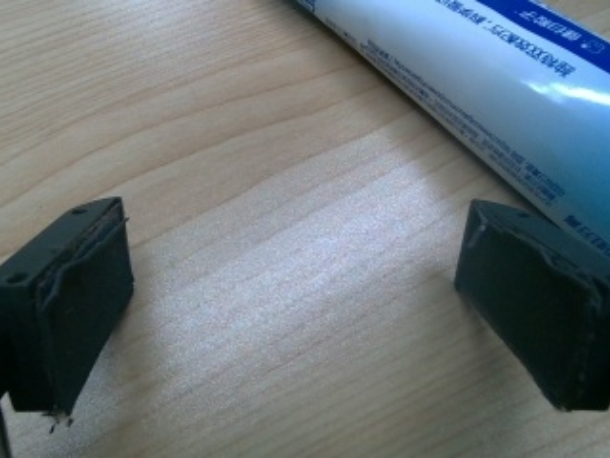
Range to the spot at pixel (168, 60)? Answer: 0.130 metres
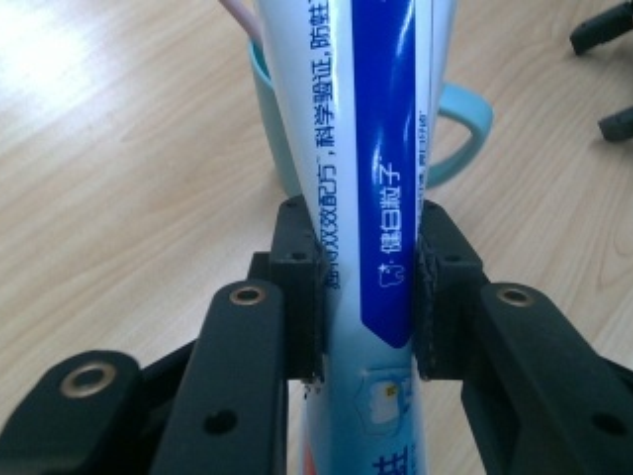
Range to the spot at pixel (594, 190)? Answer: 0.278 metres
